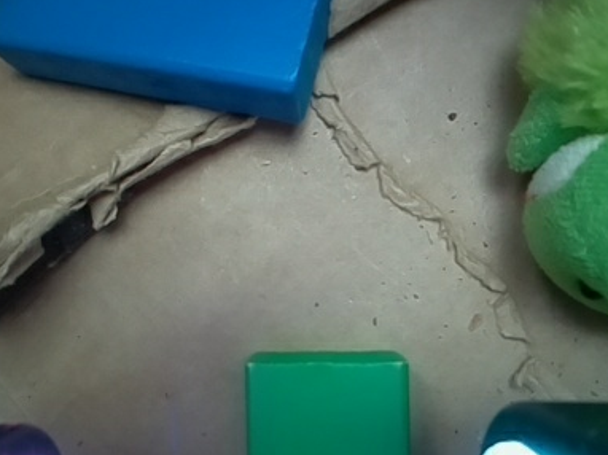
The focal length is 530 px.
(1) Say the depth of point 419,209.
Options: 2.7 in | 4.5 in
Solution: 4.5 in
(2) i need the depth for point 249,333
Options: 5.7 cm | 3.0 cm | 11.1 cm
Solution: 11.1 cm
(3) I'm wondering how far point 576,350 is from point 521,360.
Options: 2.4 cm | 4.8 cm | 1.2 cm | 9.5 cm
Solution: 1.2 cm
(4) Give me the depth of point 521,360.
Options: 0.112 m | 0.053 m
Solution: 0.112 m
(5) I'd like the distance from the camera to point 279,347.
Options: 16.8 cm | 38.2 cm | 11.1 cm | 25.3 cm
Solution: 11.1 cm
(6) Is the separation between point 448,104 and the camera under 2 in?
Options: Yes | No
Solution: No
